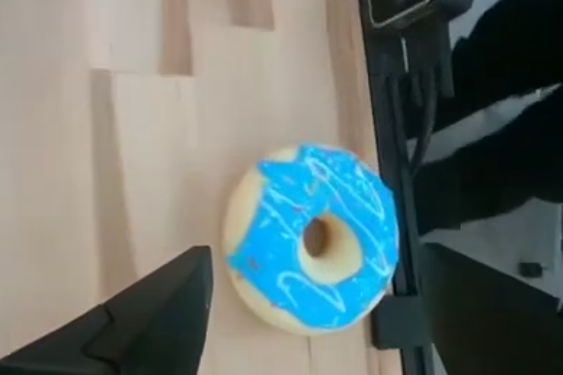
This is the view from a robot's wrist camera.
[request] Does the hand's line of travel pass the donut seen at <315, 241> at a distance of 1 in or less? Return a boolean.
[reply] False
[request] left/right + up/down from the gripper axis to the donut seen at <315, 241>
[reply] 0.2 in to the right, 1.7 in down
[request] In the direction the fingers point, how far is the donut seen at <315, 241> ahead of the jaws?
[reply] 3.6 in
